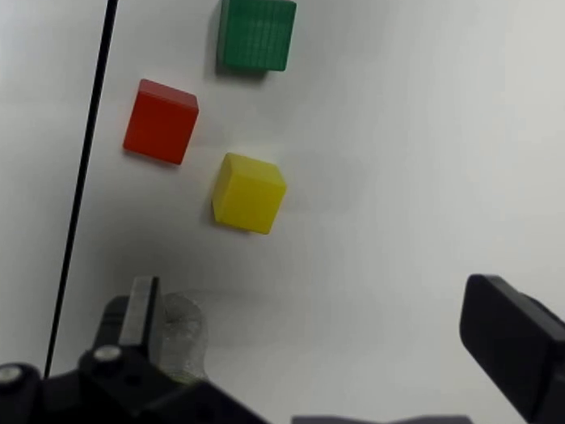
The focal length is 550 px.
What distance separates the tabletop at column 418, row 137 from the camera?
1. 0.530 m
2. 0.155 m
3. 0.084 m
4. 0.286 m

1

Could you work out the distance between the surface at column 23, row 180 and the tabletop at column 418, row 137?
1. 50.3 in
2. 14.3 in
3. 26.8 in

2

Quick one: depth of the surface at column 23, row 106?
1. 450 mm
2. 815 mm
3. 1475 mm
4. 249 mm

1

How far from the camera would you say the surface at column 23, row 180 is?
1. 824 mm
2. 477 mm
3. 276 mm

2

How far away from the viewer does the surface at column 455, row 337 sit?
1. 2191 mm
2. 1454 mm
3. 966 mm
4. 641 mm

4

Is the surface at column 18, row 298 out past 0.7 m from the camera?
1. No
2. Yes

1

